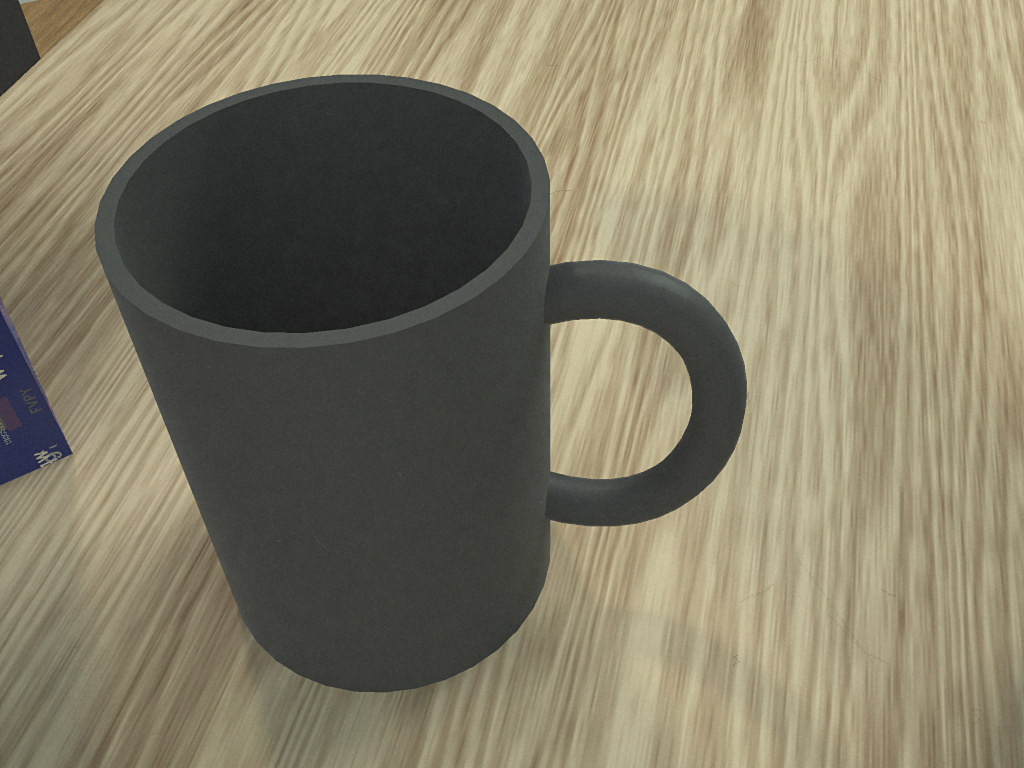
Query: Give me the difference in range between pixel (x=244, y=518) and pixel (x=229, y=362), the first being farther. [centimeters]
Result: 3.1
Query: So how far is the mug at (x=401, y=423) from pixel (x=448, y=695), in centimeters?
Result: 8.1
Query: distance from camera to the mug at (x=401, y=423), in centimeters?
Result: 16.2
Query: Is pixel (x=448, y=695) or pixel (x=597, y=276) the nearer one?
Result: pixel (x=597, y=276)
Query: Has pixel (x=506, y=225) got more than 30 cm of space between it and the camera? Return a boolean.
Result: False
